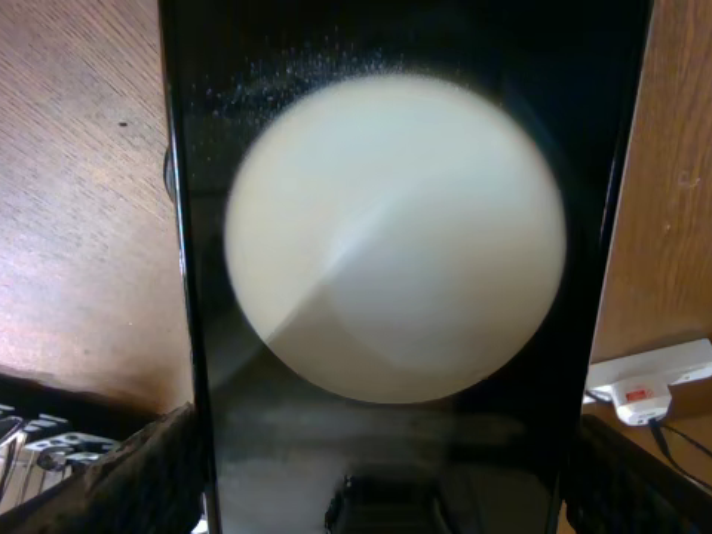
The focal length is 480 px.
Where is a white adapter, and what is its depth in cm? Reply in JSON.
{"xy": [628, 380], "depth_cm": 46.8}
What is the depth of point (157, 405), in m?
0.455
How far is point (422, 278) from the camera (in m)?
0.078
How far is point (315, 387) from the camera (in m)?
0.087
